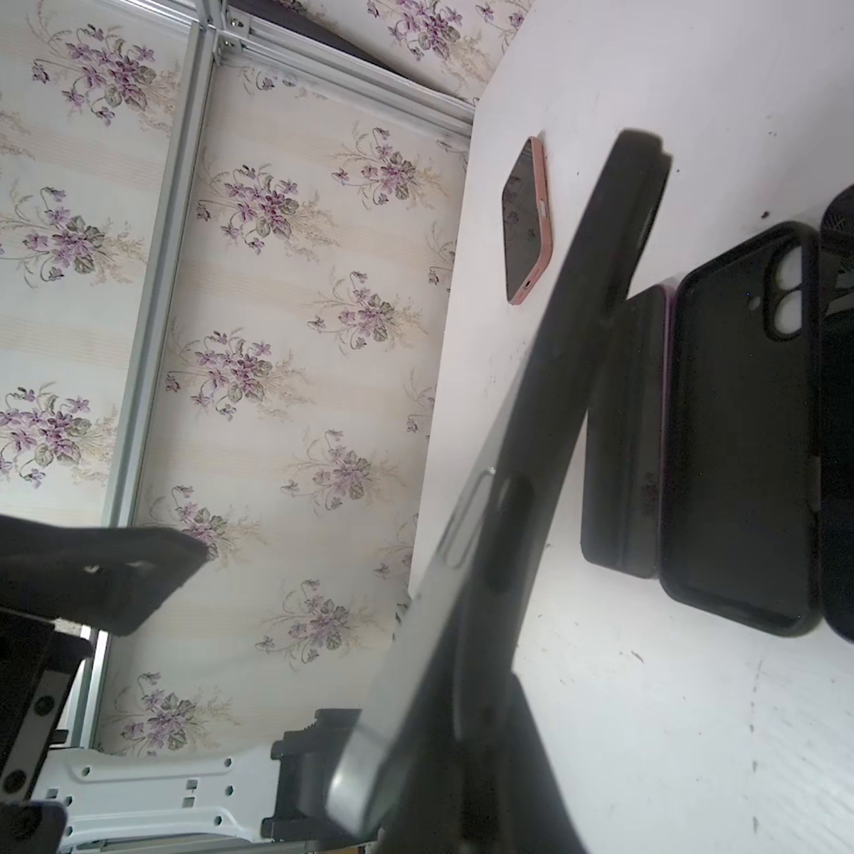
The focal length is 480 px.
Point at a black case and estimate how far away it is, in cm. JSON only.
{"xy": [723, 538], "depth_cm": 20.6}
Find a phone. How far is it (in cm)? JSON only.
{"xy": [529, 247], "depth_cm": 44.0}
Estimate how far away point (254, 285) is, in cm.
70.0
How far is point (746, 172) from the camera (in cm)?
23.0
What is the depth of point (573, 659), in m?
0.301
